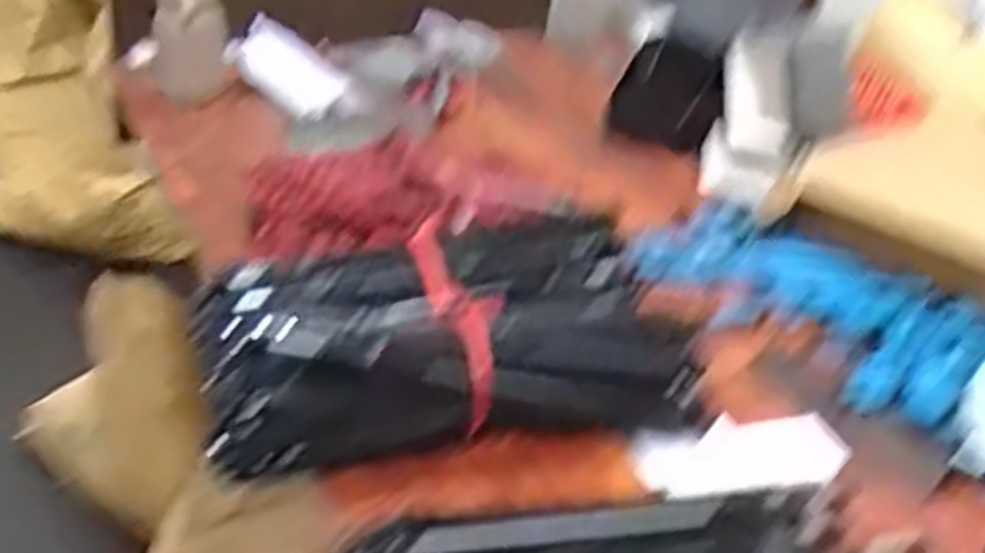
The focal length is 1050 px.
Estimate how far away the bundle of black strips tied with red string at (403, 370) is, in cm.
78.5
